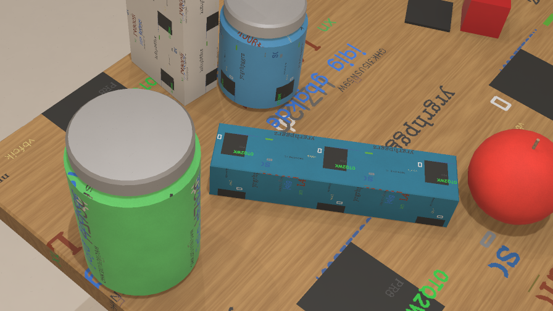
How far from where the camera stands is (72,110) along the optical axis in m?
0.639

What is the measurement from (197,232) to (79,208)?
91mm

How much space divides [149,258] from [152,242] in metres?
0.019

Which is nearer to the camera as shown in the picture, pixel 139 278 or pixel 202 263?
pixel 139 278

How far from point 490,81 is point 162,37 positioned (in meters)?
0.324

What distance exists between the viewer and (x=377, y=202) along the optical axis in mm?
576

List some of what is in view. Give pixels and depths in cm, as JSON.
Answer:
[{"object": "jar", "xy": [136, 189], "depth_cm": 43.0}, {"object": "tile", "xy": [429, 14], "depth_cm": 76.3}, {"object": "block", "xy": [484, 16], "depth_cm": 73.5}, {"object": "box", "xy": [334, 175], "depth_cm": 56.7}]

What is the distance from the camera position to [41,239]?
1.817ft

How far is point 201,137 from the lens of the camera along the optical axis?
2.071 ft

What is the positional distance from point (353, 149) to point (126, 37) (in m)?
1.384

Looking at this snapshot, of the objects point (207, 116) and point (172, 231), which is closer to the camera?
point (172, 231)

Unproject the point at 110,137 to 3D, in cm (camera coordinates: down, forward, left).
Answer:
(-1.1, 44.5, 10.3)

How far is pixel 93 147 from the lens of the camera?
0.439m

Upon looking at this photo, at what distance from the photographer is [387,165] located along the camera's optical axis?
57.8 centimetres

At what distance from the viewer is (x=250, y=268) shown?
1.811 ft

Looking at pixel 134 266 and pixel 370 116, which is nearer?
pixel 134 266

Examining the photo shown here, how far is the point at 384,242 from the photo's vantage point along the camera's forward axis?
22.72 inches

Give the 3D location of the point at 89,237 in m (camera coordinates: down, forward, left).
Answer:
(0.055, 0.482, 0.125)
